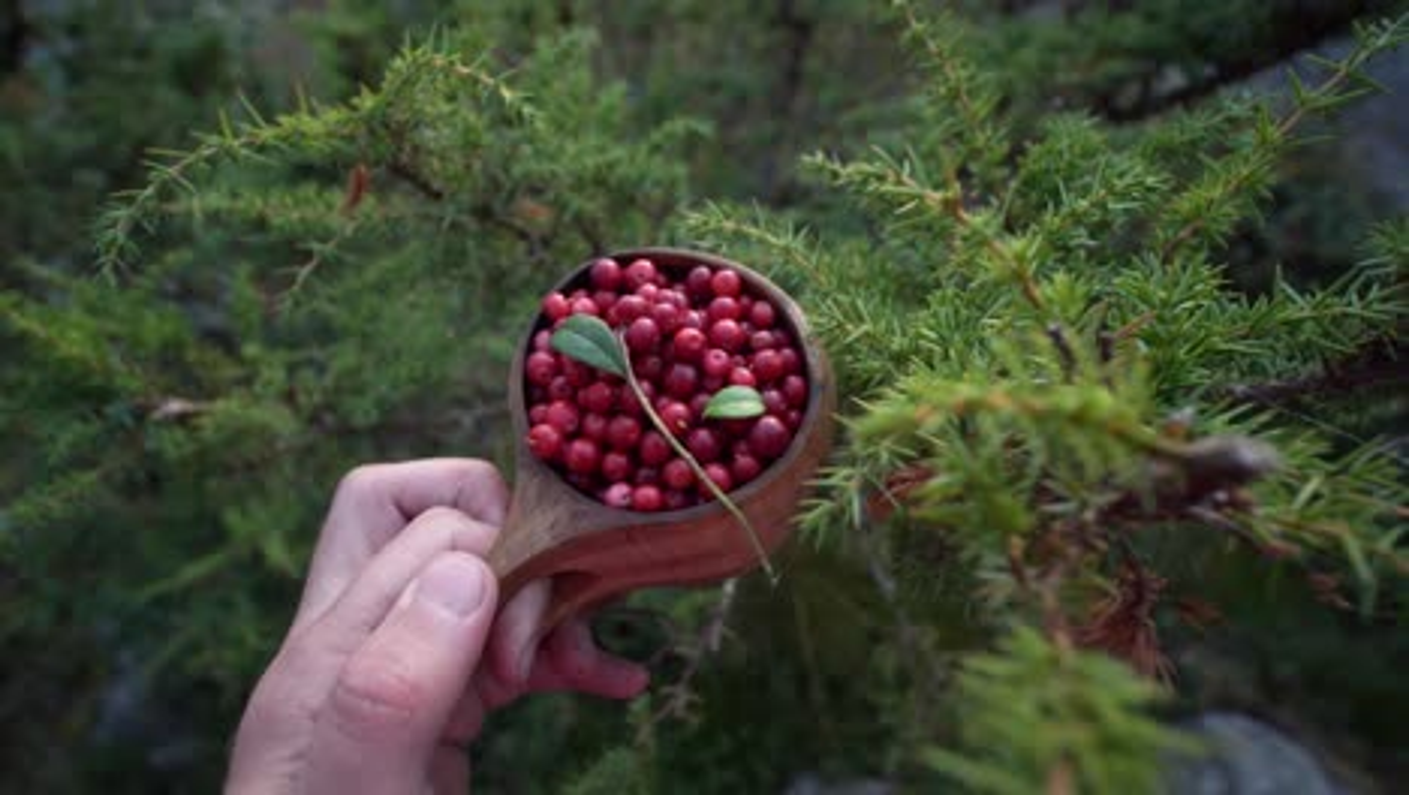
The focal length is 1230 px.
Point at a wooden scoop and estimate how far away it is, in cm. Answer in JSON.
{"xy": [651, 537], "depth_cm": 31.6}
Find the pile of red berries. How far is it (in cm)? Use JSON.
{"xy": [672, 377], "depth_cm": 31.7}
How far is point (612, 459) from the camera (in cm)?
31.7
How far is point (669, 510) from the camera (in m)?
0.312
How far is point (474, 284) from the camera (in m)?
0.456
